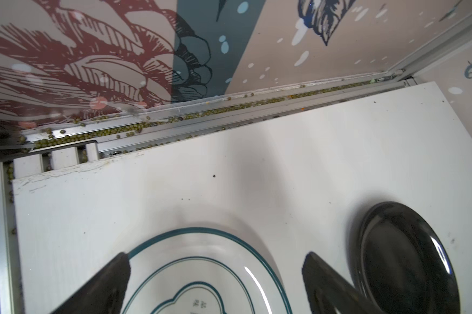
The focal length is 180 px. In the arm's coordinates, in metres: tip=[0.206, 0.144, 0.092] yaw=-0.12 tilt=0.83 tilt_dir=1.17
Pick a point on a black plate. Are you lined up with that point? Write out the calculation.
Black plate: pixel (405, 260)
Going straight down, the gripper lands at: (189, 245)
Offset right in the picture ≈ 0.258 m
Offset up in the picture ≈ -0.024 m
Picture right, in the arm's axes = (cos(yaw), sin(yaw)) = (cos(-0.12), sin(-0.12)) = (0.993, -0.120)
Picture up, in the arm's axes = (-sin(yaw), cos(yaw)) = (0.120, 0.993)
Move = offset right * picture right + offset up * picture up = 0.258 * (0.993, -0.120) + (-0.024) * (0.120, 0.993) = (0.253, -0.055) m
Target = tip + move = (0.206, 0.144) + (0.253, -0.055) = (0.459, 0.089) m
Length of the move = sqrt(0.253^2 + (-0.055)^2) = 0.259 m
Lined up (within 0.02 m)? 0.259 >= 0.02, so no
